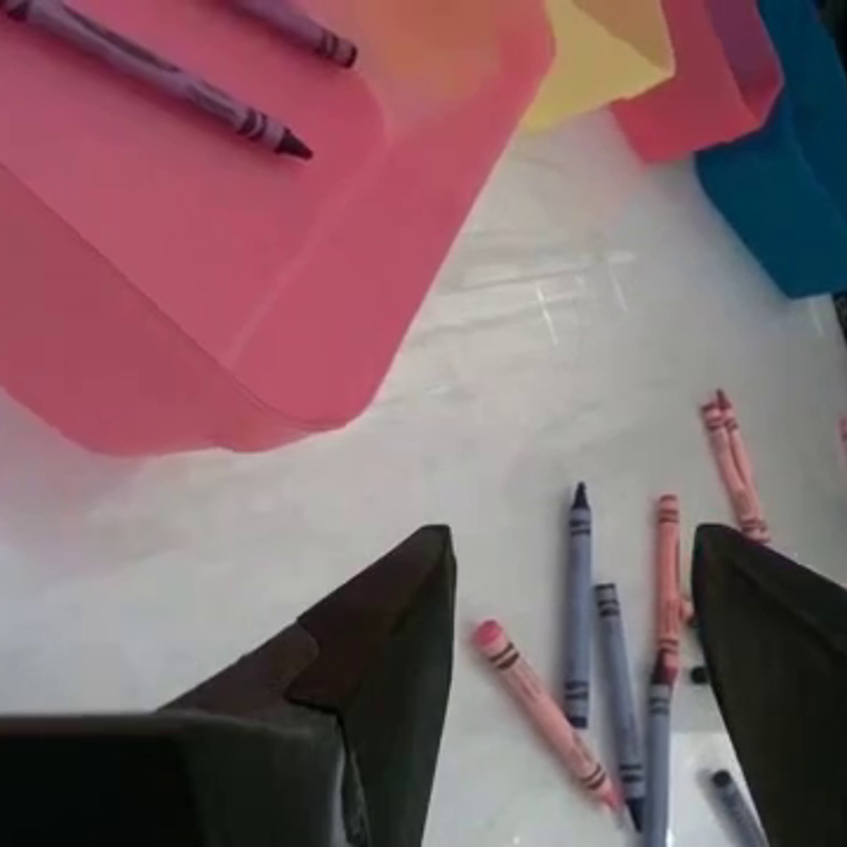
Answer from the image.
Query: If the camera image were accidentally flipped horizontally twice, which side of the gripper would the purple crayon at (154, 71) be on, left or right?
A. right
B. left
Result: B
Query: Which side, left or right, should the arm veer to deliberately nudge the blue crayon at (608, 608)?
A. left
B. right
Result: B
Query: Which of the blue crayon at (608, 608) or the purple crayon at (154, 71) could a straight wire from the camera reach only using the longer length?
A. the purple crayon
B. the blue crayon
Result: B
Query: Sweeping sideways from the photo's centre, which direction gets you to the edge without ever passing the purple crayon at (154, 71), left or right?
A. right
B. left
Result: A
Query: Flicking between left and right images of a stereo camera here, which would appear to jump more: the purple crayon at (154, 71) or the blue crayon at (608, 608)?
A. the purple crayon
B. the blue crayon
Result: A
